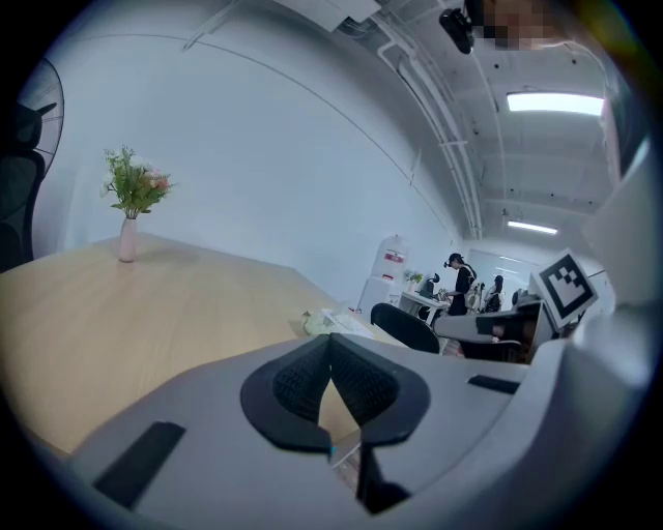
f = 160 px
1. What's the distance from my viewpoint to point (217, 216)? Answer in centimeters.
It's 76.3 cm away.
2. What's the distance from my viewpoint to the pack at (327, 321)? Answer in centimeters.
It's 31.0 cm away.
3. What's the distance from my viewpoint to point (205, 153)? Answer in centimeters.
It's 63.5 cm away.
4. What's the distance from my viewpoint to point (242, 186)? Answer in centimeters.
It's 80.8 cm away.
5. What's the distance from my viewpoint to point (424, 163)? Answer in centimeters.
It's 183.2 cm away.
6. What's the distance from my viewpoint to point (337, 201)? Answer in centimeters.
It's 120.4 cm away.
